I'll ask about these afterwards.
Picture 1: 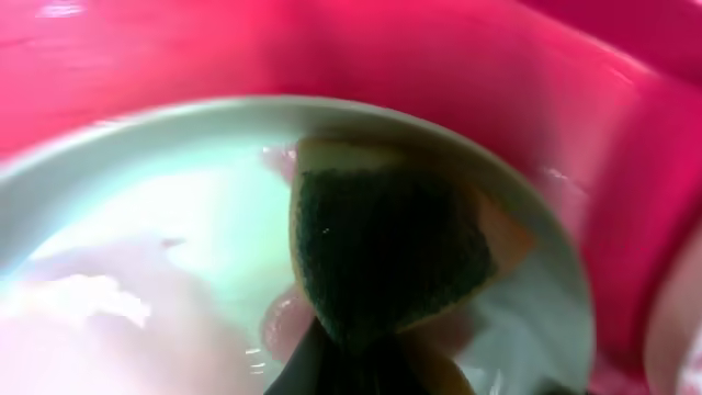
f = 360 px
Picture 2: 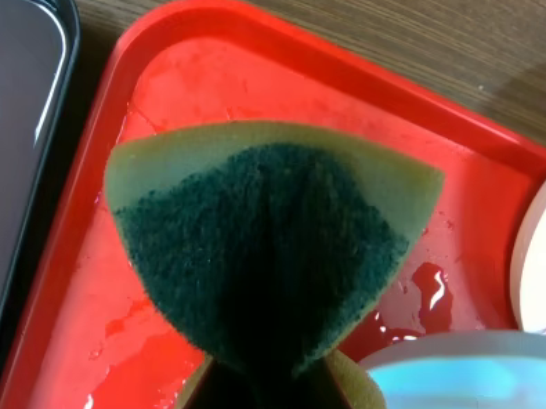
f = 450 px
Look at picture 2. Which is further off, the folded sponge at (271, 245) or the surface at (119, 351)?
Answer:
The surface at (119, 351).
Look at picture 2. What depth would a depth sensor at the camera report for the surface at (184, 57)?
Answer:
20.0 cm.
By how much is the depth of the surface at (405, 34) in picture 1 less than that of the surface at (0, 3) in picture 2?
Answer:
9.1 cm.
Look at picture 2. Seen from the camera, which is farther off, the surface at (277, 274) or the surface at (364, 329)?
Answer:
The surface at (364, 329).
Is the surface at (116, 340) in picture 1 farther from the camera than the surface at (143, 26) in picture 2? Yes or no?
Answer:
No.
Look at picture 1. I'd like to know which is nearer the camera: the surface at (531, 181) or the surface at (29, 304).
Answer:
The surface at (29, 304).
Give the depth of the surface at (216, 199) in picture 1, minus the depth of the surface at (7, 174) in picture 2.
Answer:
-9.9 cm.
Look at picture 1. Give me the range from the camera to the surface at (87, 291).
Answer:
8.8 cm.
